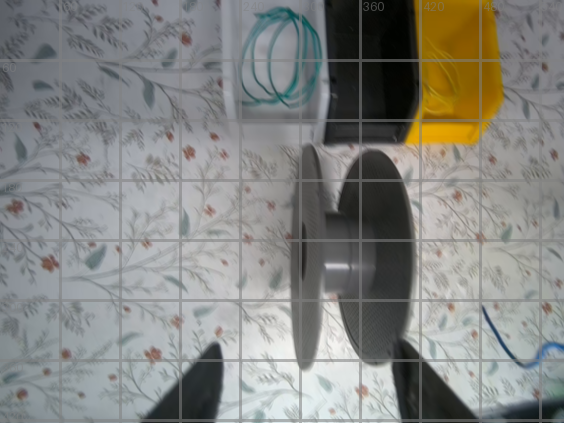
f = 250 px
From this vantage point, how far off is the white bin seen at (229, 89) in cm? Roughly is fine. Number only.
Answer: 29
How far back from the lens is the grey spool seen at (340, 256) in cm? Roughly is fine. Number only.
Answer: 21
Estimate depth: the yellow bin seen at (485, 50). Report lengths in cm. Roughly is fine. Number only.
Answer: 32
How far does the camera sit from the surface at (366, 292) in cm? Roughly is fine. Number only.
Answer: 22
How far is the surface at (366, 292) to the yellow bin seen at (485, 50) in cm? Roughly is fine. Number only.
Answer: 36
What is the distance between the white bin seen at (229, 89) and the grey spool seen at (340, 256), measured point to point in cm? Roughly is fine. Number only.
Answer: 21
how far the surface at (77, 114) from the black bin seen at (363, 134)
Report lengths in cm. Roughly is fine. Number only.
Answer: 38
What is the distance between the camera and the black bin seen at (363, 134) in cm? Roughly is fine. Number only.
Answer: 33
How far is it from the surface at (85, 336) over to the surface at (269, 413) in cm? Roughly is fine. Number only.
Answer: 25
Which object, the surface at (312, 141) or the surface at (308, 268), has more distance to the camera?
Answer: surface at (312, 141)
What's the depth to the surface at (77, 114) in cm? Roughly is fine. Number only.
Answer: 35
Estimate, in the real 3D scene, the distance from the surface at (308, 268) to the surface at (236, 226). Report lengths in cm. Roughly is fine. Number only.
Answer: 18
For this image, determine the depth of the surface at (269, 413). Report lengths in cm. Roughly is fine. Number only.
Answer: 34
